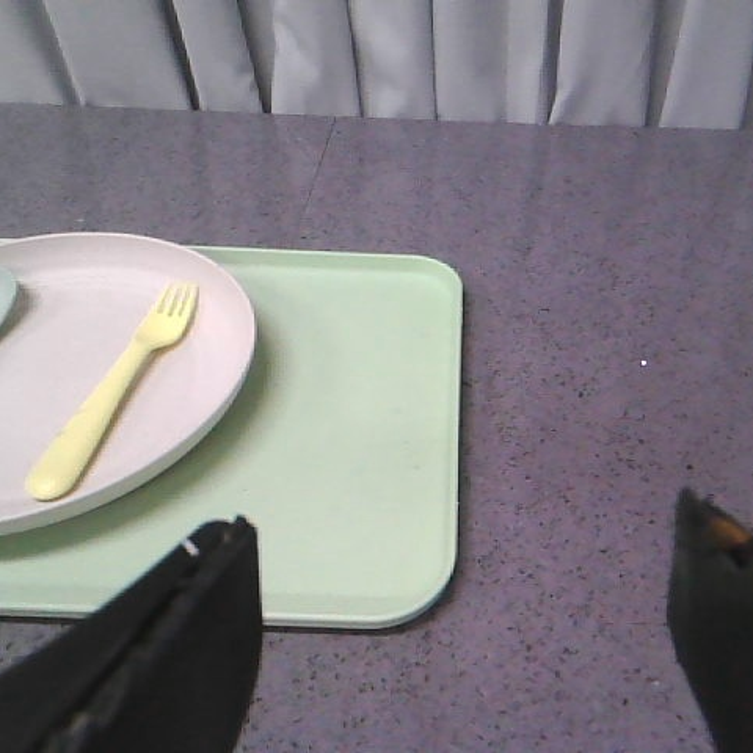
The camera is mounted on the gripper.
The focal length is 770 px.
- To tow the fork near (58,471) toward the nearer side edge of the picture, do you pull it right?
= no
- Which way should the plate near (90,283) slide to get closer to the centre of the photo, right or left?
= right
